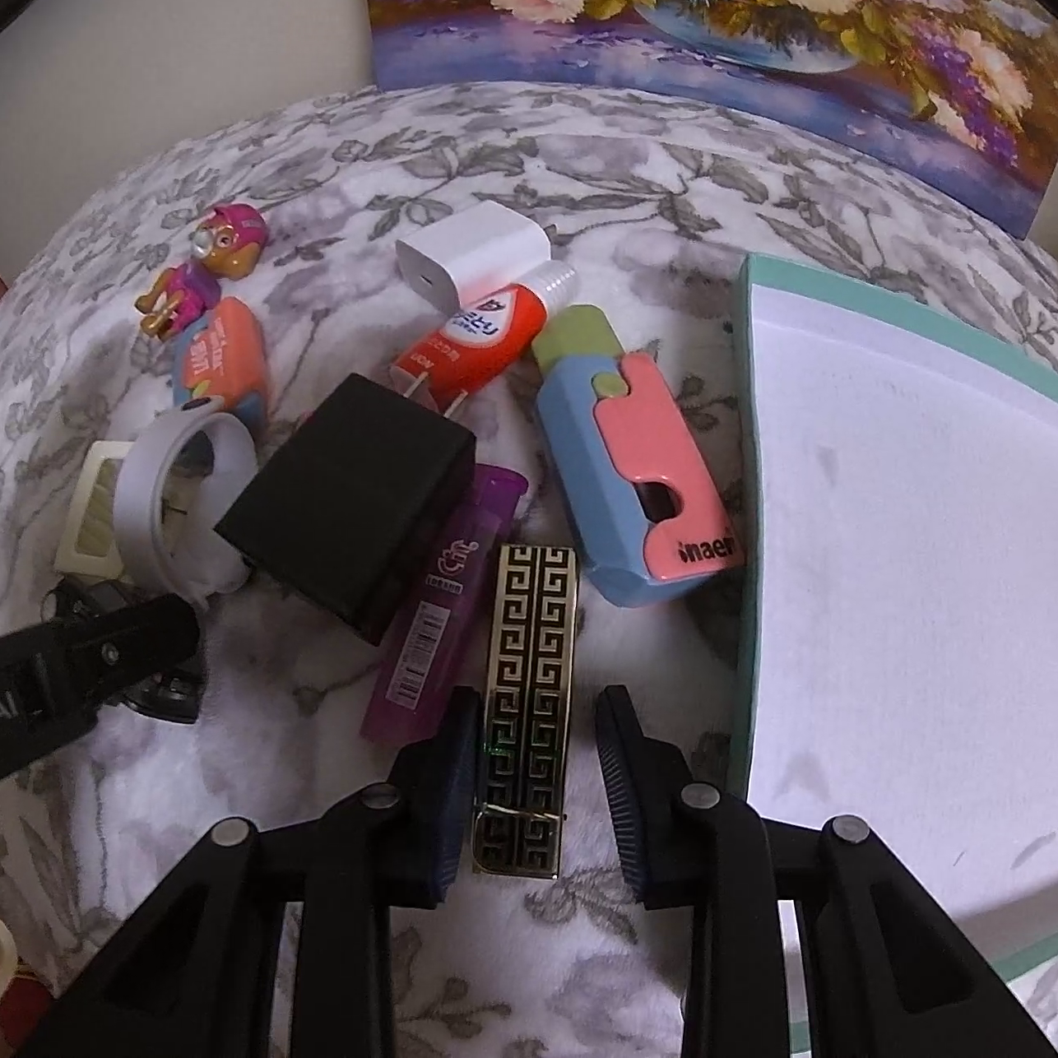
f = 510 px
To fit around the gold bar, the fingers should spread 1.9 cm.
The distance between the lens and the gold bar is 11.7 cm.
